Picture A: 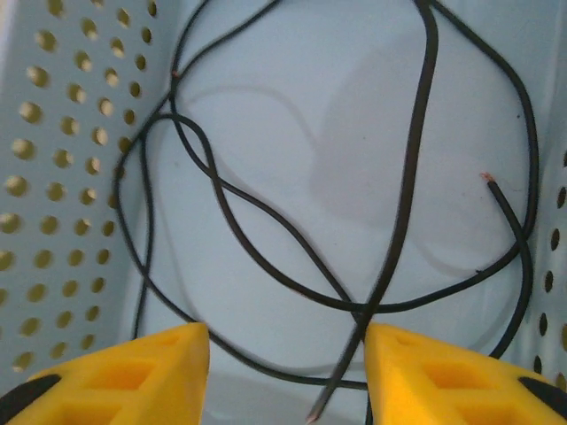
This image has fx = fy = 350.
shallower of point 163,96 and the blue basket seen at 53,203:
The blue basket seen at 53,203.
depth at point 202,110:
7.5 inches.
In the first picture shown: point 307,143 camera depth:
6.7 inches.
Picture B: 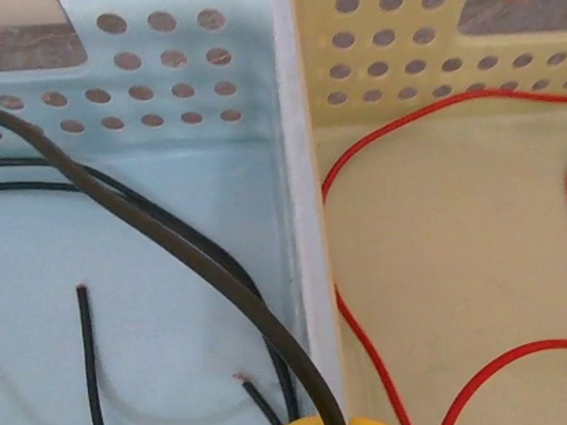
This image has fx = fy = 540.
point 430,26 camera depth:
7.4 inches.
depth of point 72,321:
7.9 inches.
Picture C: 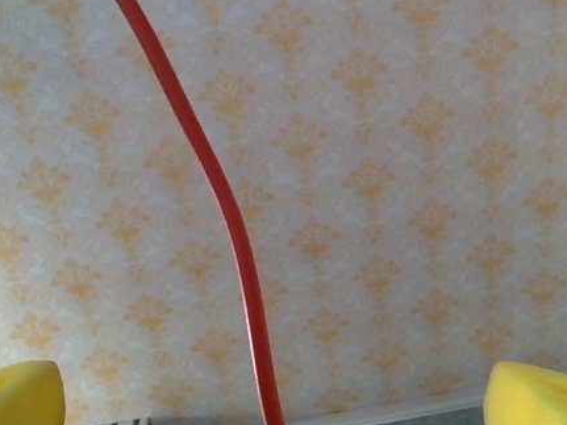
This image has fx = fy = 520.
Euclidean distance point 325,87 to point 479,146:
7.5 inches.
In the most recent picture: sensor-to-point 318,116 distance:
21.8 inches.
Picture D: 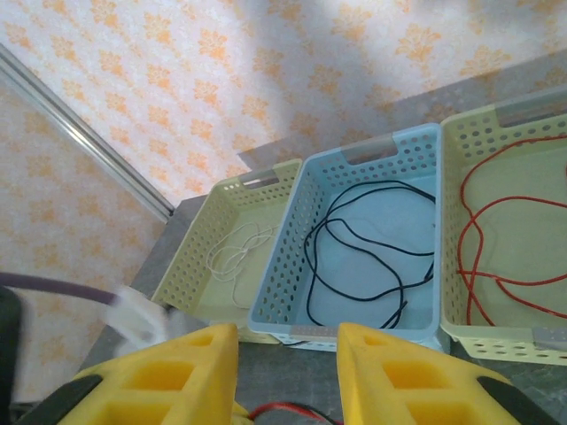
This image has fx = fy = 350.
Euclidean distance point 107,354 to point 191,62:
21.7 inches.
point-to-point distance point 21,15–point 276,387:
29.4 inches.
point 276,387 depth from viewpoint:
16.4 inches.
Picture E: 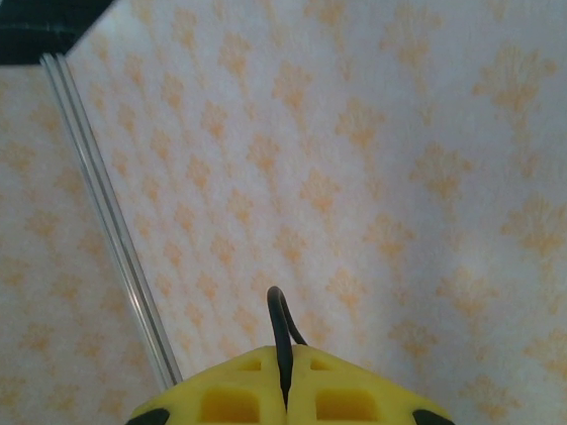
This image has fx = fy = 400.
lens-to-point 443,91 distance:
13.5 inches.
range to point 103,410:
29.5 inches.
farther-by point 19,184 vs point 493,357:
12.2 inches.
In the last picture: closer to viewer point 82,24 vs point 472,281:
Point 472,281.
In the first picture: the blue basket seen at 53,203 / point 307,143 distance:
4.6 inches.
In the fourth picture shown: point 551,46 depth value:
16.7 inches.
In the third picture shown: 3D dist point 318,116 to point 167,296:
11.1 inches.
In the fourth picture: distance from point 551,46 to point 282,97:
14.6 inches.
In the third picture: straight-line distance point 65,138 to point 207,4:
8.1 inches.
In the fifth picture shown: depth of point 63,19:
135.5 inches.
